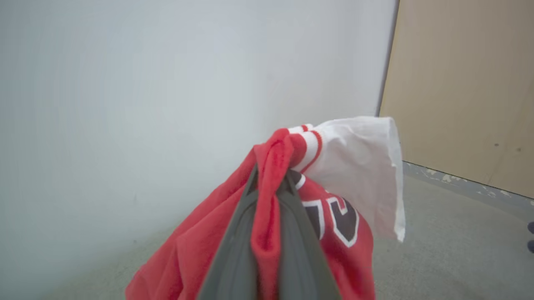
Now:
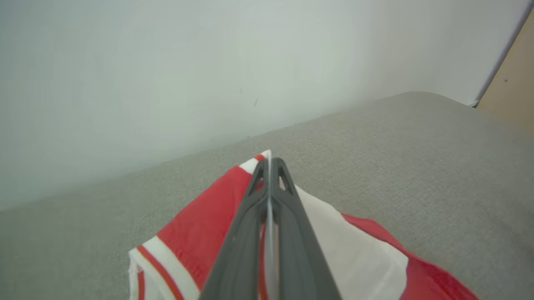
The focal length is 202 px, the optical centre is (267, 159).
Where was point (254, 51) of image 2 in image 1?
[128, 137]
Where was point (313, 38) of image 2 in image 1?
[200, 119]
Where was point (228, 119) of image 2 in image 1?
[102, 215]
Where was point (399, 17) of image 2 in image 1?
[285, 95]
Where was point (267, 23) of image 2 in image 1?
[141, 108]
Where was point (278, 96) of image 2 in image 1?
[168, 179]
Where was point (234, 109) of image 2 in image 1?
[109, 203]
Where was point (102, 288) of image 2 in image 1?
out of view
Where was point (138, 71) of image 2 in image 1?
out of view
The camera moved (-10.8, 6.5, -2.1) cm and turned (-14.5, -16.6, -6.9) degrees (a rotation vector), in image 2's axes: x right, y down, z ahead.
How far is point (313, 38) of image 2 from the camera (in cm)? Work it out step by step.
Same point in image 1: (200, 119)
Lens distortion: small
Corrected for the turn = (200, 119) rotated by (14.5, 16.6, 6.9) degrees = (266, 60)
Shift in x = 266 - 313 = -47 px
Pixels from centre = 266 - 267 = -1 px
Depth = (focal length * move right - pixels from centre * move ahead) / shift = (202 * (-10.8) - (-1) * (-2.1)) / (-47) = (-2181.6 - 2.1) / (-47) = -2183.7 / (-47) = 46.5 cm
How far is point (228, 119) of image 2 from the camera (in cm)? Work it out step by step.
Same point in image 1: (102, 215)
Lens distortion: too large to triangulate
Depth: about 48.1 cm
